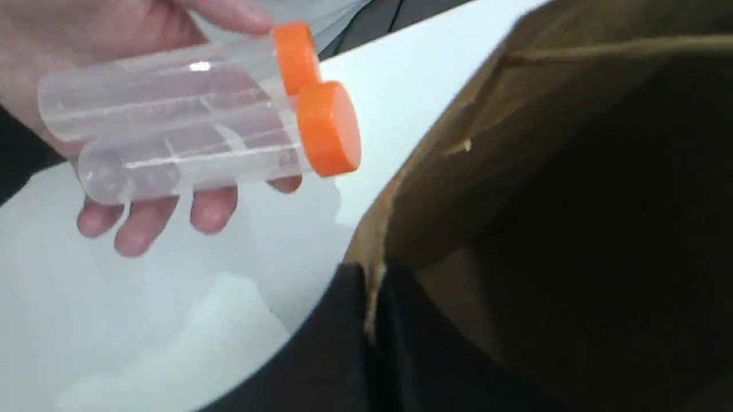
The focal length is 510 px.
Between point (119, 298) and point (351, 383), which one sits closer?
point (351, 383)

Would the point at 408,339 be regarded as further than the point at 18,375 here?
No

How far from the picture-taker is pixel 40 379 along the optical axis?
380 mm

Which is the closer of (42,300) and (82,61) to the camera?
(82,61)

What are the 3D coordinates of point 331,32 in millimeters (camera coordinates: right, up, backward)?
(-70, 349, -1259)

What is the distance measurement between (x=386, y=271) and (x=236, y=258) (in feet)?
0.956

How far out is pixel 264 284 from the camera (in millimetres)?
374

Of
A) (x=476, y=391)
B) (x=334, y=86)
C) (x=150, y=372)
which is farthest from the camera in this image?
(x=150, y=372)

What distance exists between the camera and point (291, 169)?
7.13 inches

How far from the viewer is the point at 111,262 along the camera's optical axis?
0.394m

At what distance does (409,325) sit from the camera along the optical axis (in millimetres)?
86

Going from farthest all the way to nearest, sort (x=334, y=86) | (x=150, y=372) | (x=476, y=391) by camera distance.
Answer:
(x=150, y=372), (x=334, y=86), (x=476, y=391)

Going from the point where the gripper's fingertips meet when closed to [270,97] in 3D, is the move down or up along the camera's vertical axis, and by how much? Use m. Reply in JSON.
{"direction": "up", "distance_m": 0.057}

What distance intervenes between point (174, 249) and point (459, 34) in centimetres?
27.4

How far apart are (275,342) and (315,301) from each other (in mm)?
39

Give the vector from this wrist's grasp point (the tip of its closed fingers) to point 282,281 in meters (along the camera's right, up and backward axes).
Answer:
(-0.058, -0.047, -0.251)

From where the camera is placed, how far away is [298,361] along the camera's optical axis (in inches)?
2.96

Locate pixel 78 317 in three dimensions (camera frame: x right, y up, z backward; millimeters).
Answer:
(-210, -106, -387)

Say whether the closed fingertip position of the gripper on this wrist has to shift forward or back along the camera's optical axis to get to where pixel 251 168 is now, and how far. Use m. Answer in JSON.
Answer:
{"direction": "forward", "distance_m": 0.060}

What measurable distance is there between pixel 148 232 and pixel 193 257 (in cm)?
19.0

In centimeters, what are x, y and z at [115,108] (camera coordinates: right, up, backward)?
(-8.8, 2.4, -18.7)

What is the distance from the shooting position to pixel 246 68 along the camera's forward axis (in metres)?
0.178

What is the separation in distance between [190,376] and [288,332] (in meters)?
0.075

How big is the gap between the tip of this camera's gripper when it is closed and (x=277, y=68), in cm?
9.0

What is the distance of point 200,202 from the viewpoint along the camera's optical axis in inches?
7.62

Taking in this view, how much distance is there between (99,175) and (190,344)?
222mm

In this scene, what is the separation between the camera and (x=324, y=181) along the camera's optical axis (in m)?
0.387
